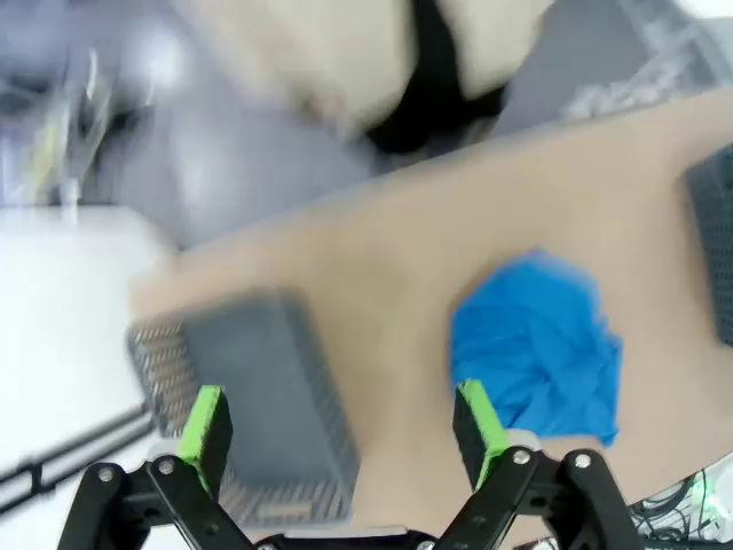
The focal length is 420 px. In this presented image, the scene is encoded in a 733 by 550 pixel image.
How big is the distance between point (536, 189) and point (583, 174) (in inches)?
2.85

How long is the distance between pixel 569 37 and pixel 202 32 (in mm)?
1535

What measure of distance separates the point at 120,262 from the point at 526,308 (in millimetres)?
1350

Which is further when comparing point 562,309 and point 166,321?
point 166,321

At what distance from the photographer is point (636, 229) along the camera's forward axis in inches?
18.77

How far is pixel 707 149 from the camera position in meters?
0.45

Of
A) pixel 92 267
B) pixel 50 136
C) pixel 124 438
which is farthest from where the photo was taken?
pixel 50 136

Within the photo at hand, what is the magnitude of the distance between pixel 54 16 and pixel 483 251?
9.430 feet

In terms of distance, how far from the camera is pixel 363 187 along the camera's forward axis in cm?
142.4

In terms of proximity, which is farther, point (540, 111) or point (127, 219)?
point (127, 219)

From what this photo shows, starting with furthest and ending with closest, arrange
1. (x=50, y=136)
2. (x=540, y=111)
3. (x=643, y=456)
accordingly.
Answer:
(x=50, y=136), (x=540, y=111), (x=643, y=456)

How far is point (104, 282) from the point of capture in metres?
1.16

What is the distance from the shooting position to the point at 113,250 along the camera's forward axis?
4.287ft

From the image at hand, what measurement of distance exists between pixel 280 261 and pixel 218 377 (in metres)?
0.20

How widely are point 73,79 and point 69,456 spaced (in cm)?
209.5

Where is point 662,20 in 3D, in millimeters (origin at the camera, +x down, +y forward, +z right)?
(-1129, 1207, 1300)

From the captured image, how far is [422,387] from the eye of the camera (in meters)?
0.53

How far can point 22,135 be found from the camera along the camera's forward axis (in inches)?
59.77

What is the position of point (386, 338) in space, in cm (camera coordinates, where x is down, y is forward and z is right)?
(7.9, 53.6, 2.7)

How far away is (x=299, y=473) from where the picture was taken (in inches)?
22.17

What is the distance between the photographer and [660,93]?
1.24 meters

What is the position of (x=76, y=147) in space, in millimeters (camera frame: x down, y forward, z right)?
(-624, 1571, -1381)

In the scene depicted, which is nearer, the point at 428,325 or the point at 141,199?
the point at 428,325
